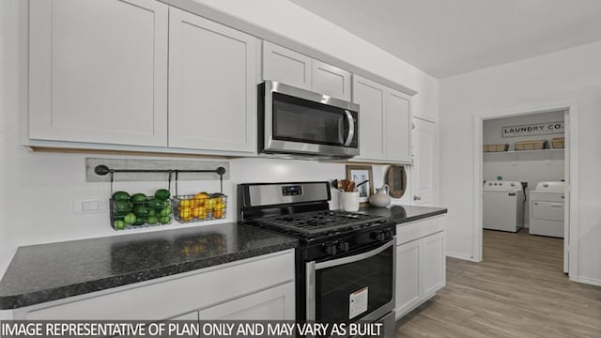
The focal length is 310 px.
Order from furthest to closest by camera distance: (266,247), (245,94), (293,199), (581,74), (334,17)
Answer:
(581,74)
(334,17)
(293,199)
(245,94)
(266,247)

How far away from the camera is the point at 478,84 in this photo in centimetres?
409

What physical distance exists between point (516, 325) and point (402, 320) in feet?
2.81

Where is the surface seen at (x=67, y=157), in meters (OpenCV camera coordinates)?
(-1.11, -0.06, 1.45)

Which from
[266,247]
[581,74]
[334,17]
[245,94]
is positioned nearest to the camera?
[266,247]

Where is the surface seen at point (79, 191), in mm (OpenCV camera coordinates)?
(-1069, 107, 1478)

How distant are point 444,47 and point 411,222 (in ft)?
6.97

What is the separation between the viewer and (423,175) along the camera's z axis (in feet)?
13.3

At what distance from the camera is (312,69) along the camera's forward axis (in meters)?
2.10

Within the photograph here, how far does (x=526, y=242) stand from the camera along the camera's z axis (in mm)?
5109

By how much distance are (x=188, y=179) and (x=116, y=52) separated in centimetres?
77

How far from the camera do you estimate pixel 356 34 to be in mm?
3082

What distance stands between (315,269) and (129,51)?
4.39 ft

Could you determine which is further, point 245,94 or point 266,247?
point 245,94

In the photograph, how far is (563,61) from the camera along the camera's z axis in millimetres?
3441

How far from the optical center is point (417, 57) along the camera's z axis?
12.0 ft

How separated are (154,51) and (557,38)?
3842 millimetres

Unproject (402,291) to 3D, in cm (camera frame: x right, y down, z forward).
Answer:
(77, 93, 232)

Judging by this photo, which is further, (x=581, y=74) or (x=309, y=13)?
(x=581, y=74)

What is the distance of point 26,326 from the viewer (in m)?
0.87

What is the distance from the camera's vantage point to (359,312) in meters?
1.84

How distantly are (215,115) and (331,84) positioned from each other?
0.97 m

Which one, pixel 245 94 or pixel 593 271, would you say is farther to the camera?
pixel 593 271
